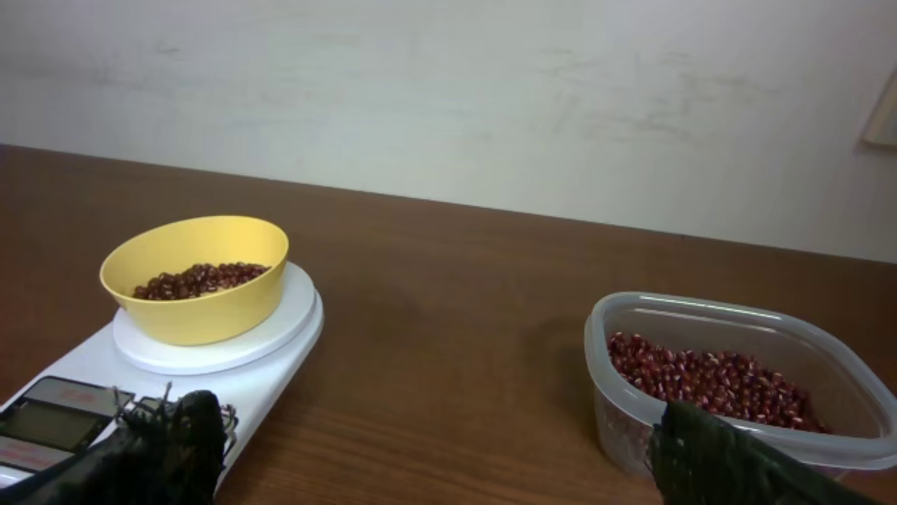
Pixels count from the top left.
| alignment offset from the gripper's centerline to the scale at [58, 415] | 24 cm to the left and 13 cm down. |
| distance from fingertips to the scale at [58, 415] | 30 cm. |
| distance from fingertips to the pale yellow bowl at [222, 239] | 33 cm. |
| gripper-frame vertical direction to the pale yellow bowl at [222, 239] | Down. |
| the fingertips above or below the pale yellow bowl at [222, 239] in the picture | Below. |
